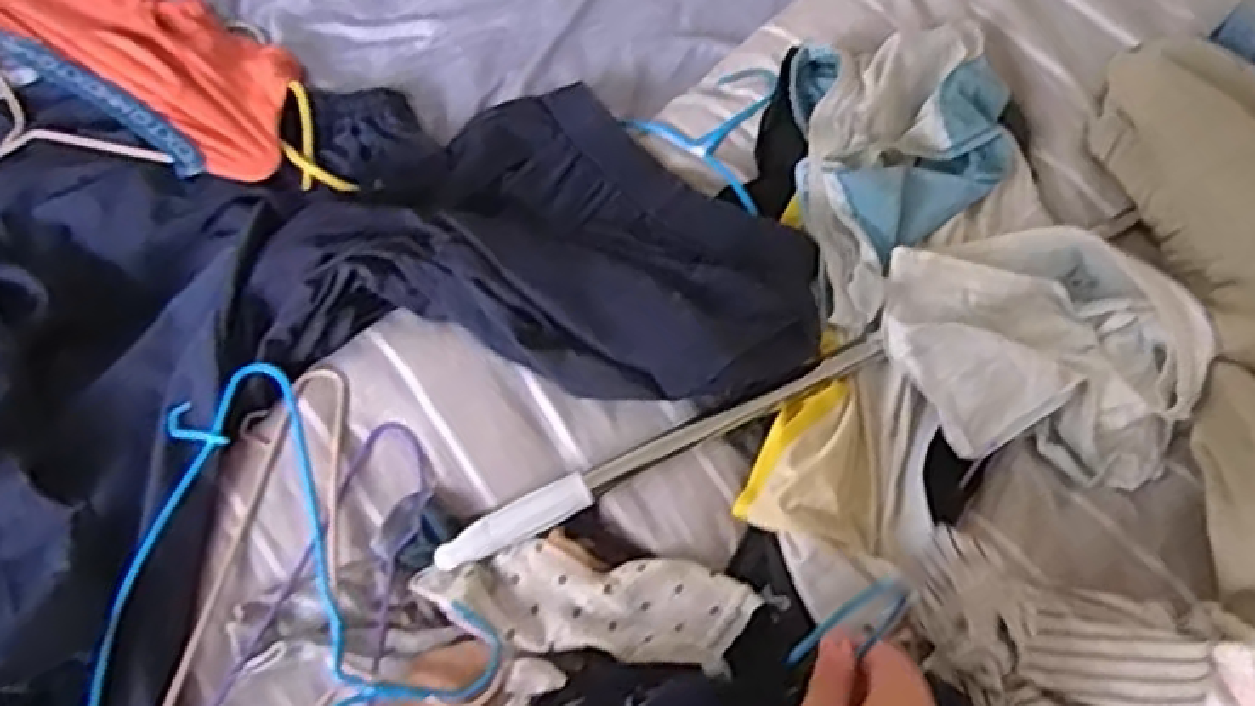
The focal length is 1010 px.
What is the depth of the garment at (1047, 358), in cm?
75.1
